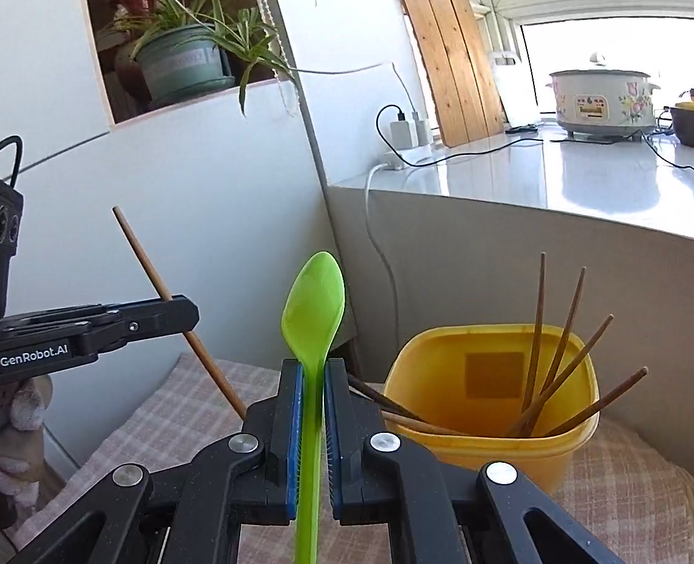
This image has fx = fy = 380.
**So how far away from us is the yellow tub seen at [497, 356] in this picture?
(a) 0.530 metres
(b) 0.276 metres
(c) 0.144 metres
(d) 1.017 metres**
b

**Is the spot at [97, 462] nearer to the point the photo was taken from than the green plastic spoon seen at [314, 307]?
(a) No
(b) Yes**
a

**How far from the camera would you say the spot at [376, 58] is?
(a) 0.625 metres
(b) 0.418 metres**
a

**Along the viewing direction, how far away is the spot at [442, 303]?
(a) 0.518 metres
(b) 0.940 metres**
a

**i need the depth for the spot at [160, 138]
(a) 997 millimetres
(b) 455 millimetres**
b

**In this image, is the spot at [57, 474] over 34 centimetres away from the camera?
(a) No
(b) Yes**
b

